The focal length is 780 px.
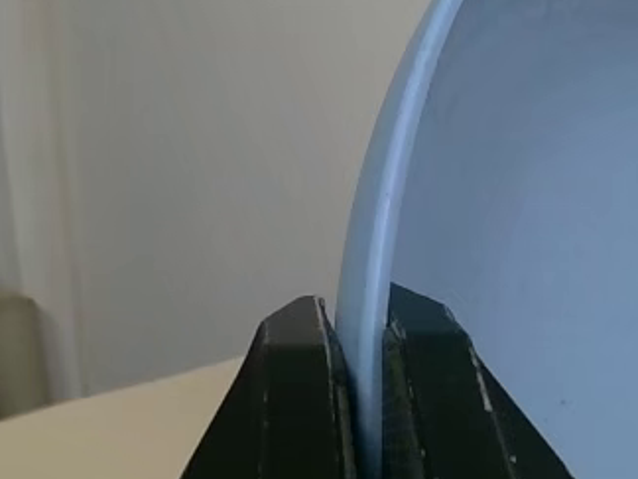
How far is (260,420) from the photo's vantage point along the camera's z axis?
6.7cm

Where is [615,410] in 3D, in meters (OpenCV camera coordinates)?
(0.054, 0.031, 0.143)

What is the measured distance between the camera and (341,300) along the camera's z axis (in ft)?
0.266

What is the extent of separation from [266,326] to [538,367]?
0.069 metres

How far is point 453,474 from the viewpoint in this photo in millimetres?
64

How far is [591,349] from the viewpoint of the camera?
0.141 m

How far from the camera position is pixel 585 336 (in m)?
0.140

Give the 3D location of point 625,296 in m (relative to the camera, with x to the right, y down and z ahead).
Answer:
(0.057, 0.011, 0.148)

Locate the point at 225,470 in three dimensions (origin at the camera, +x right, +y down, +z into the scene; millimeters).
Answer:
(-8, 19, 64)

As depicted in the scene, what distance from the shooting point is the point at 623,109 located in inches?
5.96

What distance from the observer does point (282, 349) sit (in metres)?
0.073

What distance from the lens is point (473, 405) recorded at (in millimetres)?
69

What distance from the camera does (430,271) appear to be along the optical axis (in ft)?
0.378

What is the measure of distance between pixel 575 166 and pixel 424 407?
0.087 m
